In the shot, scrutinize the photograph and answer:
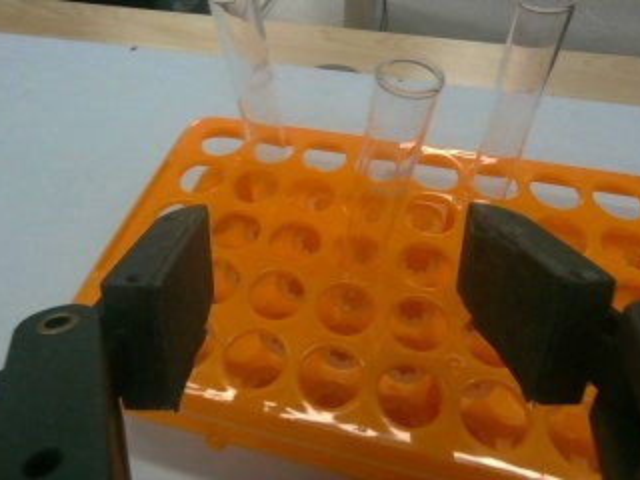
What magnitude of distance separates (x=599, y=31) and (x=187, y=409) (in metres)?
2.118

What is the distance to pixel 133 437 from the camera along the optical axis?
0.517 feet

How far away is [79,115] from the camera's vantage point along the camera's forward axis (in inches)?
10.92

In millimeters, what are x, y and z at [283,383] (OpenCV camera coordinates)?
(-10, 40, 122)

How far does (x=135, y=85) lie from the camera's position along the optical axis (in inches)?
11.71

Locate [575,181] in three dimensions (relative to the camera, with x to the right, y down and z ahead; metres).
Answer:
(0.098, -0.023, 0.170)

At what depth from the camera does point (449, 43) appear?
1.198 feet

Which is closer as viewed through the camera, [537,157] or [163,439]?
[163,439]

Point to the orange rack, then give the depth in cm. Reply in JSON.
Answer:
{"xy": [293, 265], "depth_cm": 14.6}

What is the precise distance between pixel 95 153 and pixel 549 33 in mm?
239

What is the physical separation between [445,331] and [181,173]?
0.116 metres

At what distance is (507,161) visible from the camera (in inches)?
6.55

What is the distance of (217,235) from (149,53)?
0.771 feet

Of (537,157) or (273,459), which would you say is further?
(537,157)

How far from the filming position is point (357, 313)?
0.447 feet

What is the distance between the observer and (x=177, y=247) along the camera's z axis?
0.081 m

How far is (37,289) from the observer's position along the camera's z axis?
0.647 feet

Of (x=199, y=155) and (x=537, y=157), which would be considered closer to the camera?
(x=199, y=155)
